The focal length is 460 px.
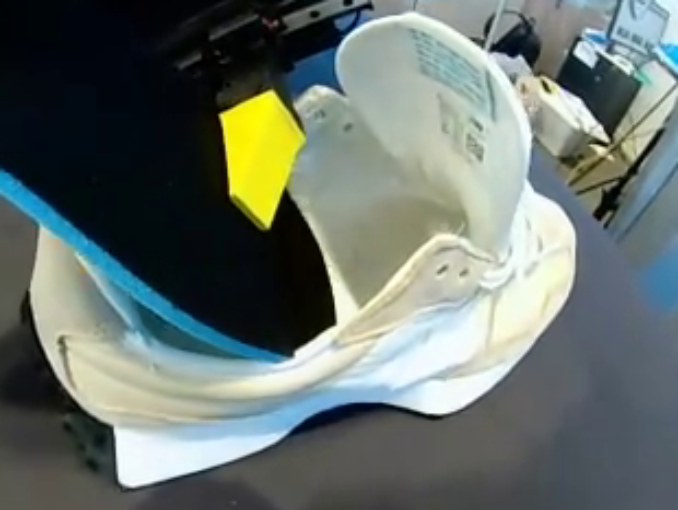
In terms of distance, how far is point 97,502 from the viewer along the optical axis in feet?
0.507

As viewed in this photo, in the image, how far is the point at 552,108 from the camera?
1.957 meters

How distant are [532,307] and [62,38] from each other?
0.214 m

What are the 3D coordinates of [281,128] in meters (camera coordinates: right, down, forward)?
(-0.017, -0.041, 0.146)

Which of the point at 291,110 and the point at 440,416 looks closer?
the point at 291,110

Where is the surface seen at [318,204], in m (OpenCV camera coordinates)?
(-0.008, -0.022, 0.201)

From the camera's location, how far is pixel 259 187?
13.8cm

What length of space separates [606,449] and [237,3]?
304 mm

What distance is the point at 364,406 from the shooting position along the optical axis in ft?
0.705

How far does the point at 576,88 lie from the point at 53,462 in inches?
104.28

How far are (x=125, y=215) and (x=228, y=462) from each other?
13.8cm

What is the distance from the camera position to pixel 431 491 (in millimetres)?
194

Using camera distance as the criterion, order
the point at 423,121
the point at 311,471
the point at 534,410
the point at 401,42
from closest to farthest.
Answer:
1. the point at 401,42
2. the point at 423,121
3. the point at 311,471
4. the point at 534,410

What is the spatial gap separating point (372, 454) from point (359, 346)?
0.083m

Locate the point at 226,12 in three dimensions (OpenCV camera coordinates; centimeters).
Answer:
(-4.0, -10.7, 17.6)

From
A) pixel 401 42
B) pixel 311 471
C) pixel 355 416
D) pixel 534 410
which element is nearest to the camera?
pixel 401 42

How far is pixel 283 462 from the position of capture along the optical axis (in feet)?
0.615

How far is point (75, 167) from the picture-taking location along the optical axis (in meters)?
0.076

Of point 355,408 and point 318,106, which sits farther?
point 355,408

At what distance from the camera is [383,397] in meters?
0.200

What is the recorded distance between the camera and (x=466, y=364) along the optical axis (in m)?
0.201

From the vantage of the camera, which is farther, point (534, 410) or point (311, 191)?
point (534, 410)

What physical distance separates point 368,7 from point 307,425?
0.189 metres
